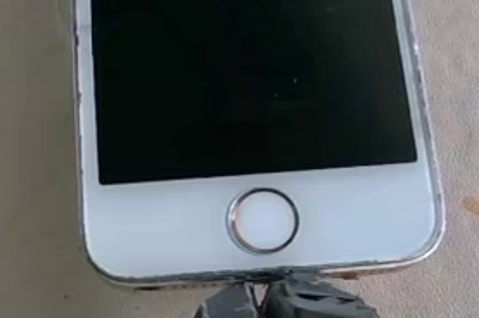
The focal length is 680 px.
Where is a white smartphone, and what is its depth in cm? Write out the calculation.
Position in the image: (258, 144)
Opposite edges: (76, 61), (416, 45)
Apparent size = √((416 − 76)² + (61 − 45)²) = 340 px
Physical size ≈ 5.6 cm
Depth = focal length × physical size ÷ apparent size = 680 × 5.6 ÷ 340 = 11.2 cm
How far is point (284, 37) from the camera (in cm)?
11.1
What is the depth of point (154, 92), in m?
0.109
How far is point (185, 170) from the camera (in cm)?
10.7
